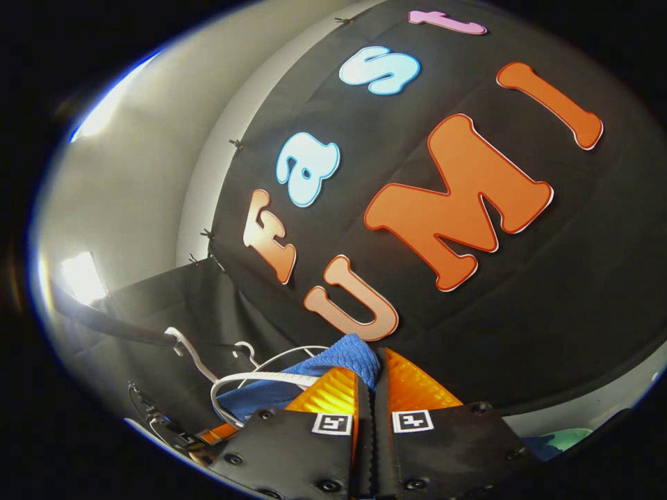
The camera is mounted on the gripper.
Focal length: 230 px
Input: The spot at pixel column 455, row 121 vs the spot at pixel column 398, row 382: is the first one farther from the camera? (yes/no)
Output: yes
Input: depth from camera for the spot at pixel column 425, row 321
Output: 0.526 meters
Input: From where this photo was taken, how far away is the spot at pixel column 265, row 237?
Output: 0.841 meters
